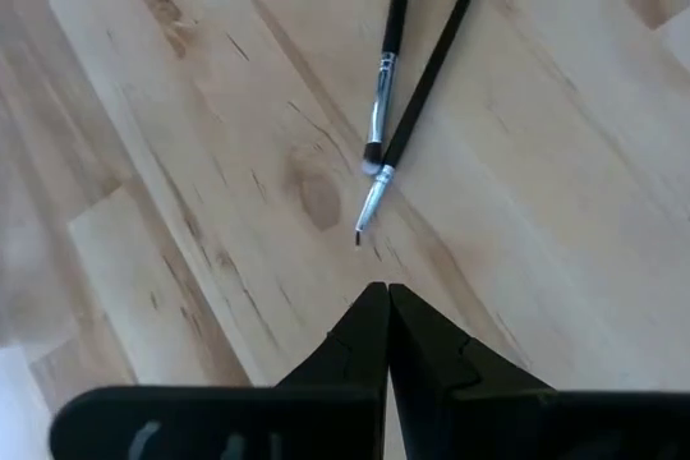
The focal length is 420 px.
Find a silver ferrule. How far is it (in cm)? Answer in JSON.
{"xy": [387, 56], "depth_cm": 18.1}
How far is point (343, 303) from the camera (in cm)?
17.1
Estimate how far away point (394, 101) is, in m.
0.182
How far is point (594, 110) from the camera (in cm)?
16.9
